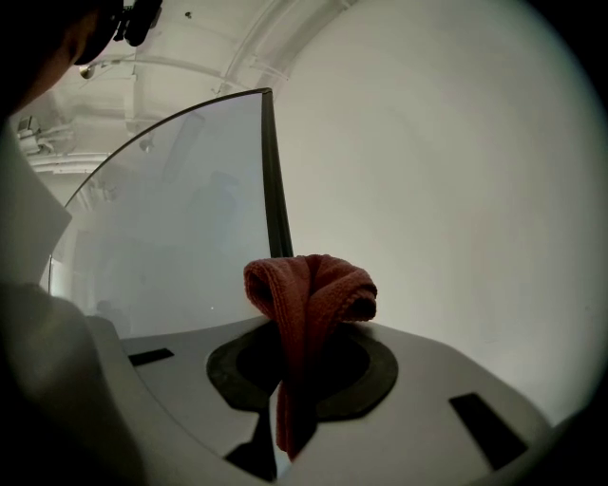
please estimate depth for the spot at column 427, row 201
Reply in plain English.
The depth of the spot at column 427, row 201 is 306 millimeters.
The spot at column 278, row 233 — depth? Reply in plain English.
In this image, the depth of the spot at column 278, row 233 is roughly 136 millimeters.
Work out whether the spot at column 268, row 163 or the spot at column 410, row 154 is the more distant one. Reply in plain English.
Given the spot at column 268, row 163 and the spot at column 410, row 154, the farther one from the lens is the spot at column 410, row 154.
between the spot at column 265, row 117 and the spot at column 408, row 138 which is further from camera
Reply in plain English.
Seen from the camera, of the spot at column 265, row 117 and the spot at column 408, row 138 the further one is the spot at column 408, row 138.
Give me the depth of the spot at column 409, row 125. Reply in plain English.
The spot at column 409, row 125 sits 314 millimeters from the camera.
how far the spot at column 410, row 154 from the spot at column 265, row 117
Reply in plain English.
The straight-line distance between the spot at column 410, row 154 and the spot at column 265, row 117 is 407 millimeters.
